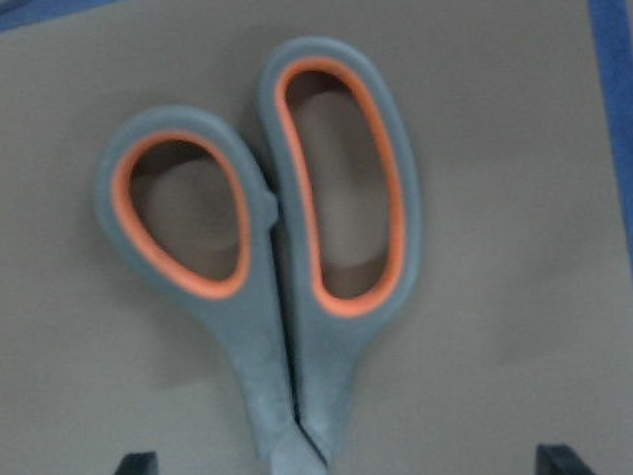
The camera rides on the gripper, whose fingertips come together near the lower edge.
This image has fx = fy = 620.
(1) How far is it from the fingertips to the handle at <335, 328>?
Options: 35 mm | 60 mm
Solution: 35 mm
